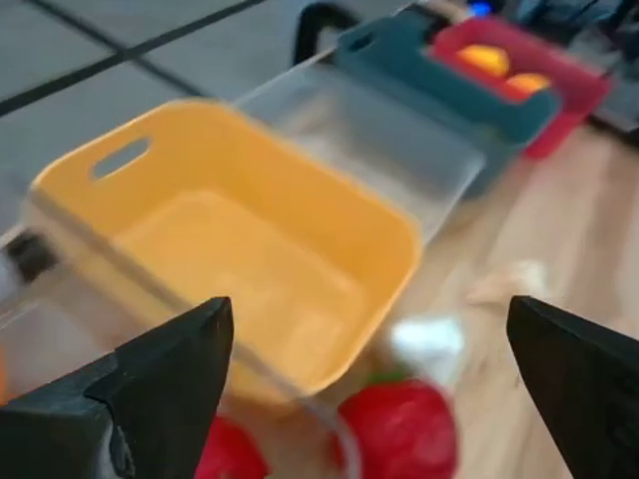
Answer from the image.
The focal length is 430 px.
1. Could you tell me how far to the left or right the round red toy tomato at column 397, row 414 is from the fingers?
Right 0.9 inches.
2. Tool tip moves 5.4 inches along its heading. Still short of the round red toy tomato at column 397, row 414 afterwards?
No.
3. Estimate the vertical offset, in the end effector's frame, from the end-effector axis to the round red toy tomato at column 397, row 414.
Down 3.8 inches.
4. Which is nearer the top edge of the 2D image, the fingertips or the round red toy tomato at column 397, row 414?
The fingertips.
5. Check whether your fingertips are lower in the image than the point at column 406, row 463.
No.
